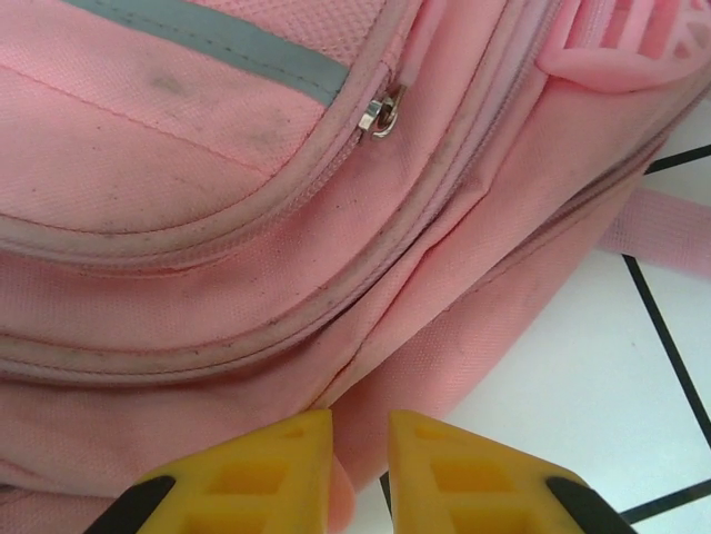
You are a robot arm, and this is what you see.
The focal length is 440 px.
<question>Can you tell how far the surface at column 116, row 362 is from the camera (centimetres)?</question>
<answer>Roughly 9.4 cm.</answer>
<question>Identify the one closer to the camera: the surface at column 132, row 383 or the surface at column 533, row 338.</question>
<answer>Closer: the surface at column 132, row 383</answer>
<question>I need to know which of the surface at column 357, row 436 and the surface at column 102, row 223 is farther from the camera.</question>
<answer>The surface at column 357, row 436 is further away.</answer>
